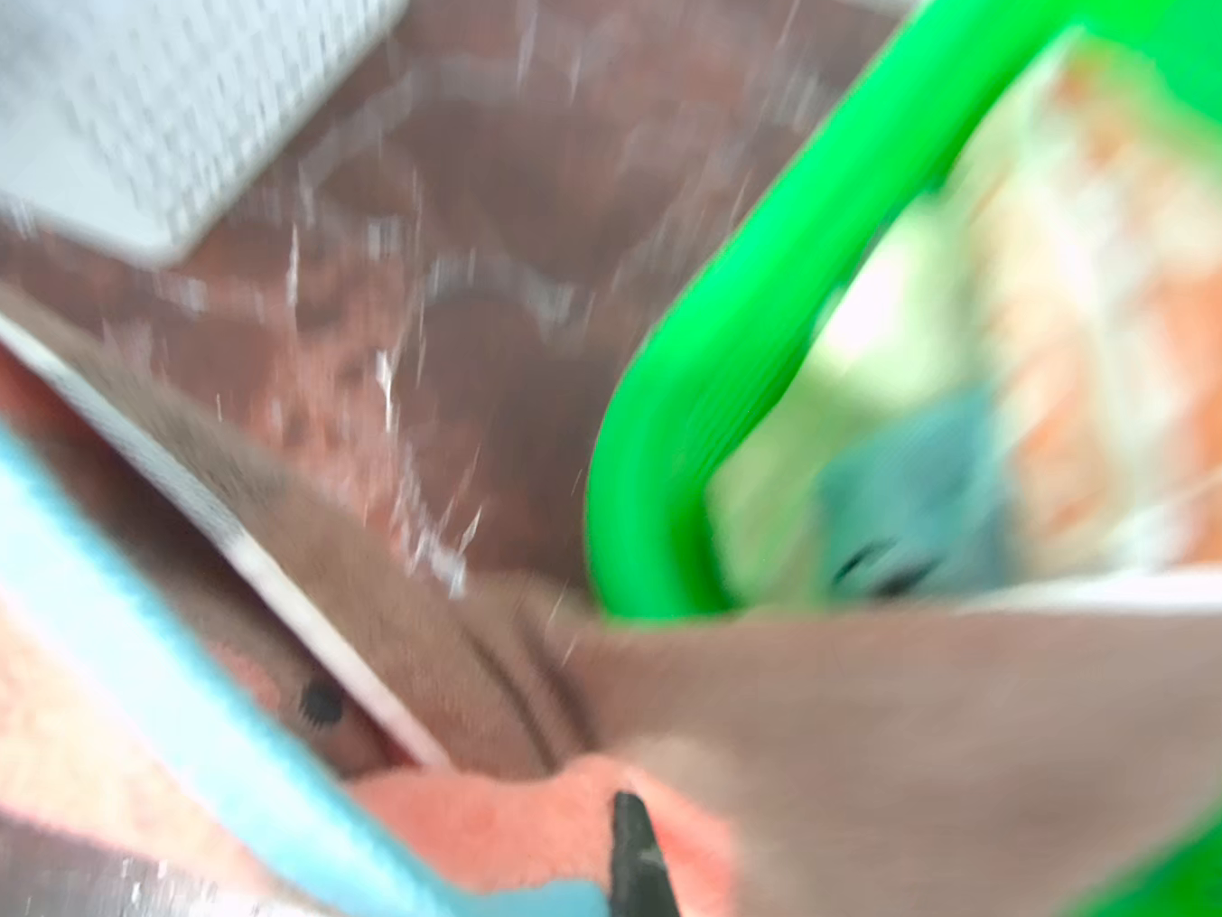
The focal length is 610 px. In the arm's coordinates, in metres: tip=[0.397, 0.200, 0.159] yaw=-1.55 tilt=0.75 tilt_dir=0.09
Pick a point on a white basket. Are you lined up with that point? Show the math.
White basket: at (87, 75)
Spot straight below the gripper: (610, 725)
Gap right in the image ≈ -0.162 m
Gap up in the image ≈ 0.193 m
Image right, in the arm's axes = (cos(yaw), sin(yaw)) = (cos(-1.55), sin(-1.55)) = (0.021, -1.000)
Image up, in the arm's axes = (-sin(yaw), cos(yaw)) = (1.000, 0.021)
Move = gap right × image right + gap up × image up = -0.162 × (0.021, -1.000) + 0.193 × (1.000, 0.021) = (0.190, 0.166) m
New position = tip + move = (0.397, 0.200) + (0.190, 0.166) = (0.587, 0.366) m
Length of the move = √(0.190² + 0.166²) = 0.252 m
Lined up (within 0.02 m)? 0.252 ≥ 0.02, so no
